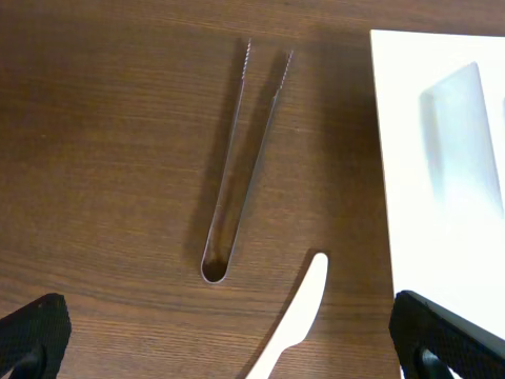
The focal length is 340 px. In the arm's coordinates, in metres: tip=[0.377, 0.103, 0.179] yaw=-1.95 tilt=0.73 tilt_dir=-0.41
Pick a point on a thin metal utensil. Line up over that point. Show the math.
Thin metal utensil: at (216, 259)
Spot straight below the gripper: (225, 295)
Offset right in the picture ≈ -0.008 m
Offset up in the picture ≈ 0.029 m
Picture right, in the arm's axes = (cos(yaw), sin(yaw)) = (cos(-1.95), sin(-1.95)) = (-0.370, -0.929)
Picture up, in the arm's axes = (-sin(yaw), cos(yaw)) = (0.929, -0.370)
Move = offset right × picture right + offset up × picture up = -0.008 × (-0.370, -0.929) + 0.029 × (0.929, -0.370) = (0.030, -0.003) m
New position = tip + move = (0.377, 0.103) + (0.030, -0.003) = (0.407, 0.100) m
Length of the move = √(0.030² + (-0.003)²) = 0.030 m
Lined up already (within 0.02 m)? 0.030 ≥ 0.02, so no
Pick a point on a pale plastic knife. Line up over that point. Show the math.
Pale plastic knife: at (296, 324)
Spot straight below the gripper: (225, 295)
Offset right in the picture ≈ 0.056 m
Offset up in the picture ≈ -0.023 m
Picture right, in the arm's axes = (cos(yaw), sin(yaw)) = (cos(-1.95), sin(-1.95)) = (-0.370, -0.929)
Picture up, in the arm's axes = (-sin(yaw), cos(yaw)) = (0.929, -0.370)
Move = offset right × picture right + offset up × picture up = 0.056 × (-0.370, -0.929) + (-0.023) × (0.929, -0.370) = (-0.042, -0.044) m
New position = tip + move = (0.377, 0.103) + (-0.042, -0.044) = (0.335, 0.059) m
Length of the move = √((-0.042)² + (-0.044)²) = 0.061 m
Lined up already (within 0.02 m)? 0.061 ≥ 0.02, so no
